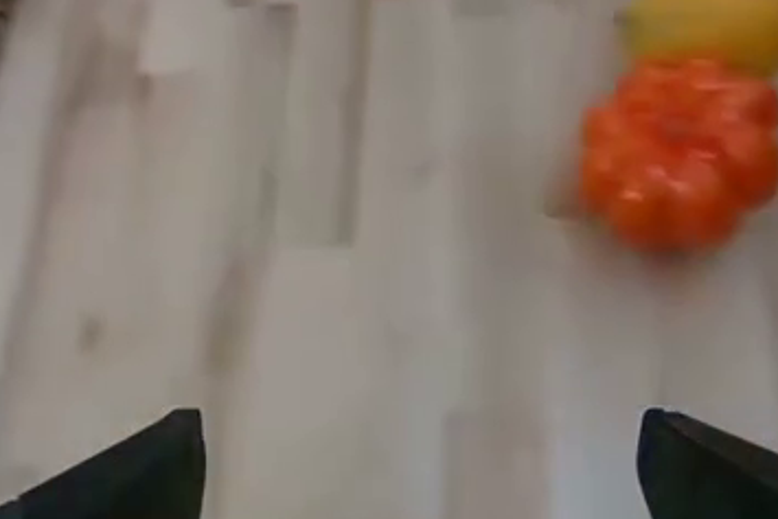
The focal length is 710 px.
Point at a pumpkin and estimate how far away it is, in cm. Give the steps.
Location: (684, 152)
Opposite edges: (683, 62), (683, 250)
Size in pixels = 250 − 62 = 188 px
Actual size ≈ 7.3 cm
Depth = focal length × actual size ÷ size in pixels = 710 × 7.3 ÷ 188 = 27.6 cm
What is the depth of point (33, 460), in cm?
32.5
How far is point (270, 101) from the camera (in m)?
0.378
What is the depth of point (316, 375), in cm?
31.9
